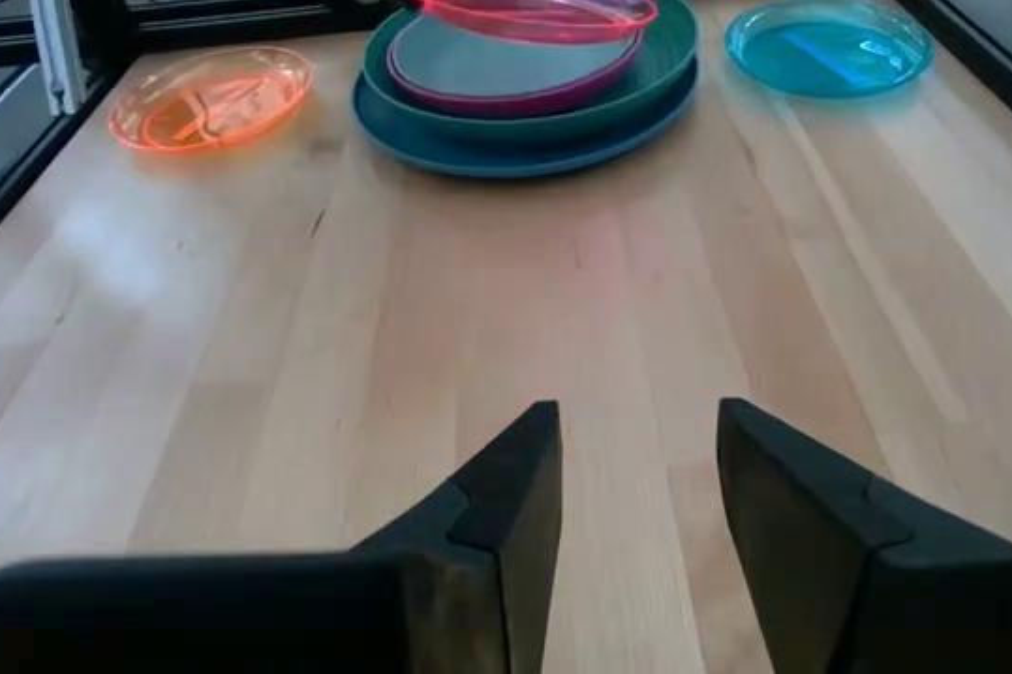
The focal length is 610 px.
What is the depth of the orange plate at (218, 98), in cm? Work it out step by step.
True size ~ 16.1 cm
Opposite edges: (109, 126), (311, 76)
Size in pixels = sqrt((311 - 109)**2 + (126 - 76)**2) = 208 px
Depth = focal length * true size / size in pixels = 610 * 16.1 / 208 = 47.2 cm
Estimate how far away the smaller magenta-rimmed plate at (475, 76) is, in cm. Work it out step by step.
True size ~ 17.6 cm
Opposite edges: (386, 61), (620, 80)
Size in pixels = sqrt((620 - 386)**2 + (80 - 61)**2) = 235 px
Depth = focal length * true size / size in pixels = 610 * 17.6 / 235 = 45.7 cm
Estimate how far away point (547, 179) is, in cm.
41.0
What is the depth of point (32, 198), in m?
0.44
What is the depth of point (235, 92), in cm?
50.8
